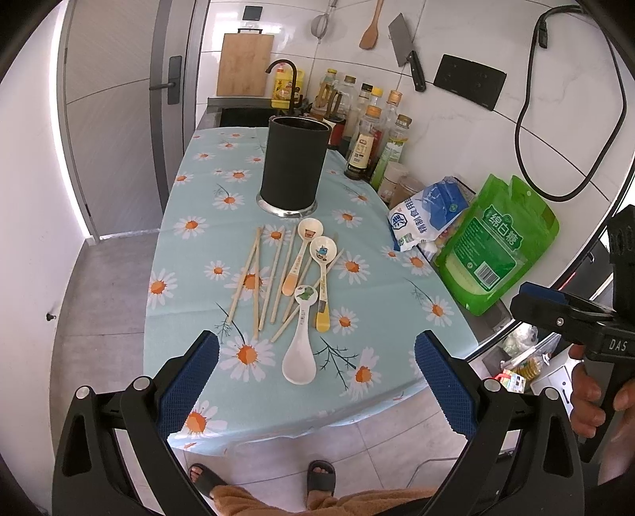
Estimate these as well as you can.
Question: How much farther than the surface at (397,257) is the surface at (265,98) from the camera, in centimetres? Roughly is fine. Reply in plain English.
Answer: Something like 64 cm.

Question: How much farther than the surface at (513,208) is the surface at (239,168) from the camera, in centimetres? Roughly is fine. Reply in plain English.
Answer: Something like 25 cm.

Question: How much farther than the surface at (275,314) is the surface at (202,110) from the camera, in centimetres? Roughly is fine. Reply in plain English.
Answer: Something like 72 cm.

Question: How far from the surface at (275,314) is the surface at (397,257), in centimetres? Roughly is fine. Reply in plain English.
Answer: 25 cm or so.

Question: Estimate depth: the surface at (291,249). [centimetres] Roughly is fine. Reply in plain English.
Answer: 38 cm from the camera.

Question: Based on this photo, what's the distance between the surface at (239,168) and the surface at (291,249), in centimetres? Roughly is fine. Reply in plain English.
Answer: Best guess: 30 cm.

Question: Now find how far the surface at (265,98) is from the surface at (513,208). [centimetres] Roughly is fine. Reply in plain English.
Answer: Somewhere around 127 cm.

